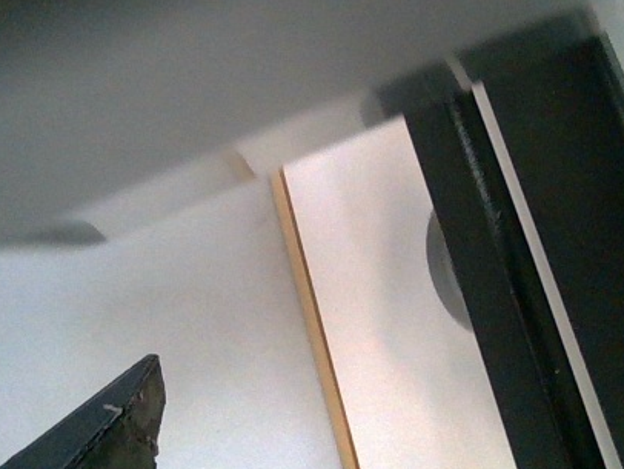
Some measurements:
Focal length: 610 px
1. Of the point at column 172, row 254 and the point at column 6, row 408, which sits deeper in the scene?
The point at column 172, row 254.
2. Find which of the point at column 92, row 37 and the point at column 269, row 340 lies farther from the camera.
The point at column 269, row 340.
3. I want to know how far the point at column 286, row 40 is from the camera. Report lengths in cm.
8.0 centimeters.
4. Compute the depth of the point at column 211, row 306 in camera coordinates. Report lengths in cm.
24.4 centimeters.
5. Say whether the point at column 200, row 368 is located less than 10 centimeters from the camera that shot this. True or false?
False.
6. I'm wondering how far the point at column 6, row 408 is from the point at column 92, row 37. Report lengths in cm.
17.5 centimeters.
